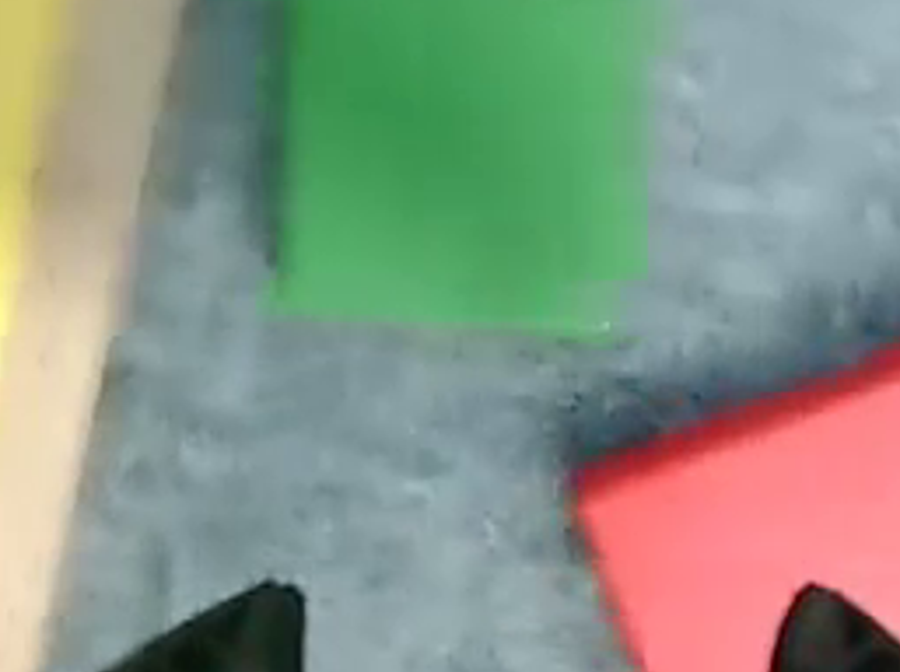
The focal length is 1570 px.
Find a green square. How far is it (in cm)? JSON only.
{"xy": [464, 124], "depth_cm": 15.2}
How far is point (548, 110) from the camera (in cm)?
15.2
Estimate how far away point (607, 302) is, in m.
0.156
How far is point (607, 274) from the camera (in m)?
0.155
